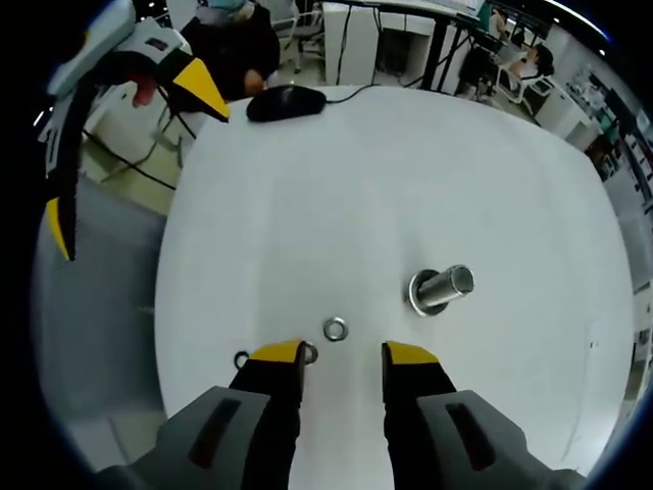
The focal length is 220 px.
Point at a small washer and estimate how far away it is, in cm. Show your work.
Pixel: (337, 331)
Edges: (324, 335), (346, 324)
Size in the image = sqrt((346 - 324)**2 + (335 - 324)**2) = 25 px
Physical size ~ 1.9 cm
Depth = focal length * physical size / size in the image = 220 * 1.9 / 25 = 16.7 cm
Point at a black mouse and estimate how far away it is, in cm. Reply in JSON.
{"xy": [287, 101], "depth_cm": 22.4}
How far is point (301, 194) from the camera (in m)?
0.20
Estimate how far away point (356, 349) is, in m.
0.15
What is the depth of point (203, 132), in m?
0.25
